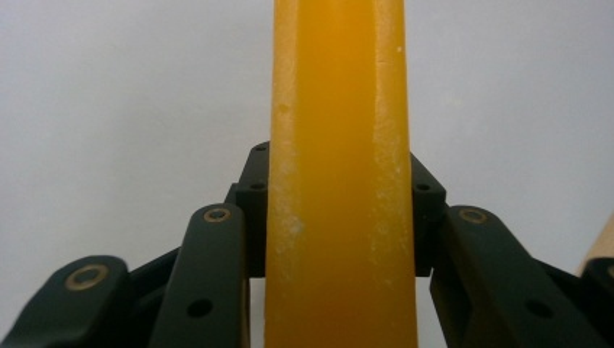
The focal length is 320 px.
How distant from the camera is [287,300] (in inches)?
2.71

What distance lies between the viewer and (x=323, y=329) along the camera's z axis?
67mm

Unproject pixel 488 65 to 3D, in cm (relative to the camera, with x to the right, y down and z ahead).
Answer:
(10.9, -6.5, 18.8)

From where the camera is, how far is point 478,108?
7.17 inches

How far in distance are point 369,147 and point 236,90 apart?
115 millimetres

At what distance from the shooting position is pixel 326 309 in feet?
0.222

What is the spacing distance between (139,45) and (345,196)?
157mm

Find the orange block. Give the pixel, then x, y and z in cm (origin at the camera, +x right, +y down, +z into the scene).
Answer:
(341,174), at (0.8, 0.0, 7.3)

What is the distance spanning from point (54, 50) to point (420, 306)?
0.231m

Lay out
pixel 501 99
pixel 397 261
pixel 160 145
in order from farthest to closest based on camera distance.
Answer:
pixel 501 99
pixel 160 145
pixel 397 261

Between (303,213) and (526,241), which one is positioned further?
(526,241)

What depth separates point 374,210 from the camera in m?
0.072

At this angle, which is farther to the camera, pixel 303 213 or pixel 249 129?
pixel 249 129

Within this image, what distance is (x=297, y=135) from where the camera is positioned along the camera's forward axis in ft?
0.248

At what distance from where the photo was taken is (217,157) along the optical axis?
16.1cm

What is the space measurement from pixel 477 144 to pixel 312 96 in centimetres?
13.9

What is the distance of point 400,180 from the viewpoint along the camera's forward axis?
74 millimetres

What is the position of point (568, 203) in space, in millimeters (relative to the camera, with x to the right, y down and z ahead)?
(148, 17, 177)
